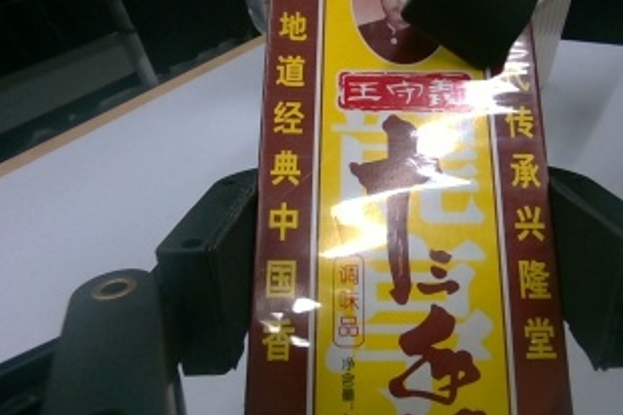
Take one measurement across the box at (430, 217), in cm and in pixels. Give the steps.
Actual span: about 5.4 cm
Endpoints: (259, 217), (549, 217)
Span in pixels = 549 - 259 = 290 px
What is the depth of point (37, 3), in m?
1.435
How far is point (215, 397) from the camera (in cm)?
19.4
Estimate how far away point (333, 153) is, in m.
0.082
